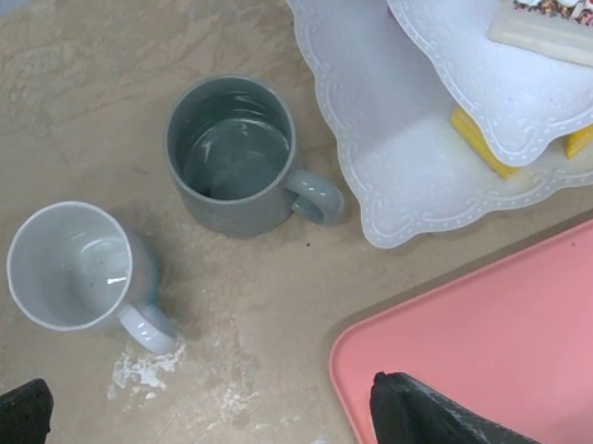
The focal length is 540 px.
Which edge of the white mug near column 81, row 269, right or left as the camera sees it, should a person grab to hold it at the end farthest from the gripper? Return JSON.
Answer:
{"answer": "left"}
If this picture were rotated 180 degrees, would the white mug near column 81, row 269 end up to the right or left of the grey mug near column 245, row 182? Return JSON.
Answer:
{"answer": "right"}
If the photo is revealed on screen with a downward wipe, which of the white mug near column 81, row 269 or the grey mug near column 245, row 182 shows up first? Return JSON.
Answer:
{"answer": "the grey mug"}
